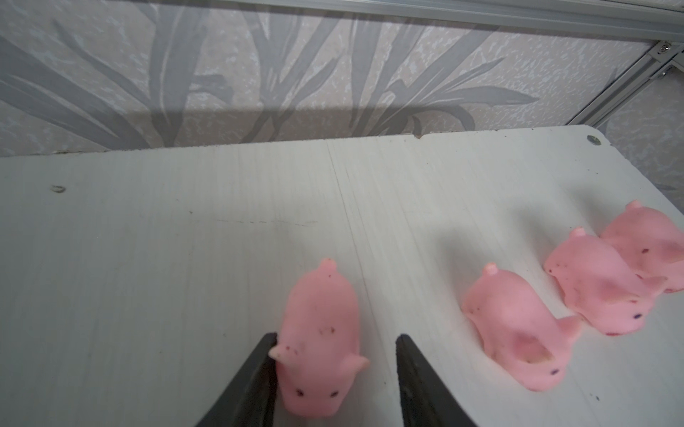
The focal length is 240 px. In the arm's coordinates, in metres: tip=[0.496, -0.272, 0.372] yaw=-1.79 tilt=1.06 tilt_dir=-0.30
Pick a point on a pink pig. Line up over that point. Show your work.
Pink pig: at (317, 343)
Where the gripper would land: (338, 351)
Offset right in the picture ≈ -0.009 m
Offset up in the picture ≈ 0.001 m
Picture right, in the arm's axes = (cos(yaw), sin(yaw)) = (cos(-1.79), sin(-1.79)) = (-0.217, -0.976)
Picture up, in the arm's axes = (-sin(yaw), cos(yaw)) = (0.976, -0.217)
Move = offset right × picture right + offset up × picture up = -0.009 × (-0.217, -0.976) + 0.001 × (0.976, -0.217) = (0.003, 0.009) m
New position = tip + move = (0.496, -0.272) + (0.003, 0.009) = (0.499, -0.263) m
Length of the move = √(0.003² + 0.009²) = 0.009 m
Already lined up (within 0.02 m)? 0.009 < 0.02, so yes
